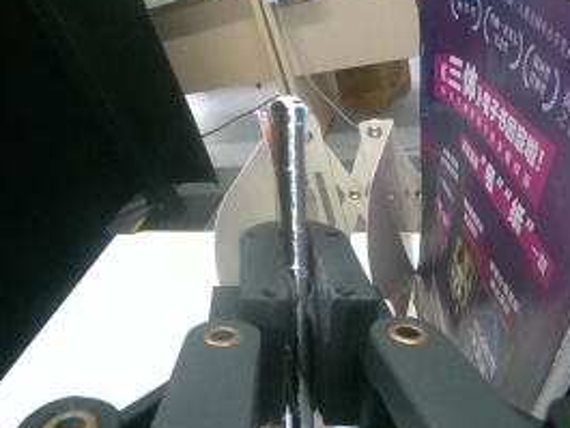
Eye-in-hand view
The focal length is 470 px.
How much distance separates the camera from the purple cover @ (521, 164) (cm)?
approximately 17.0 cm

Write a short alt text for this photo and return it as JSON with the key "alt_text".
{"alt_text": "Dark gripper jaws closed around a thin upright object above a white surface, with a purple printed item on the right"}

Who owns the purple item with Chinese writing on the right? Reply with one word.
Unknown

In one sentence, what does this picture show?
A dark gripper holds a thin, shiny upright object over a white surface, with metal bookend-like plates behind it and a purple item with Chinese text to the right.

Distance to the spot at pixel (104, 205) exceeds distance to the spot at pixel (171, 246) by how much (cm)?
approximately 103.7 cm

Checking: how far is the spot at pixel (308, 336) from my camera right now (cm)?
approximately 8.9 cm

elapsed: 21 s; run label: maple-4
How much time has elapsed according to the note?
The elapsed time is 21 s.

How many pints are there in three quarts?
There are 6 pints in three quarts.

